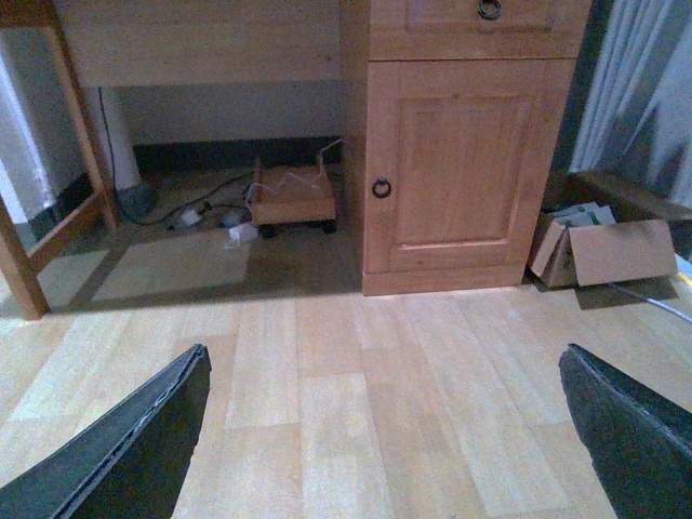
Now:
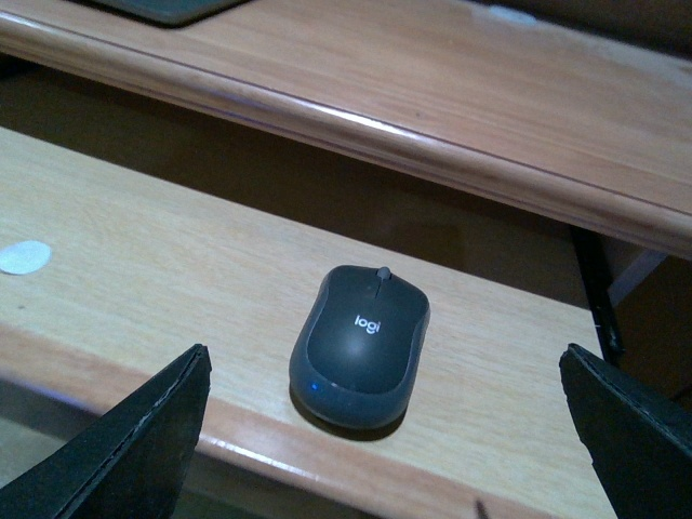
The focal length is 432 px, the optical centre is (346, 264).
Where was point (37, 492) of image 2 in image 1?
on the gripper
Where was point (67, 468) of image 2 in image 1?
on the gripper
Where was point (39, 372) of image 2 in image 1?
out of view
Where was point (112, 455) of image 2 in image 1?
on the gripper
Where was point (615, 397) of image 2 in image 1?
on the gripper
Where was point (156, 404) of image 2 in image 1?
on the gripper
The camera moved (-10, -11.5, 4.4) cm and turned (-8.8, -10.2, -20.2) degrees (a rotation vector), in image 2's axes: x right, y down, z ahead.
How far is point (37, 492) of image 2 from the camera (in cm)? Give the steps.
Match in image 1: it moves with the camera, so can't triangulate
Depth by eye ≈ 6.0 cm
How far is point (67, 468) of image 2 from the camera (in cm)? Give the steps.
Match in image 1: it moves with the camera, so can't triangulate
Depth by eye ≈ 6.4 cm
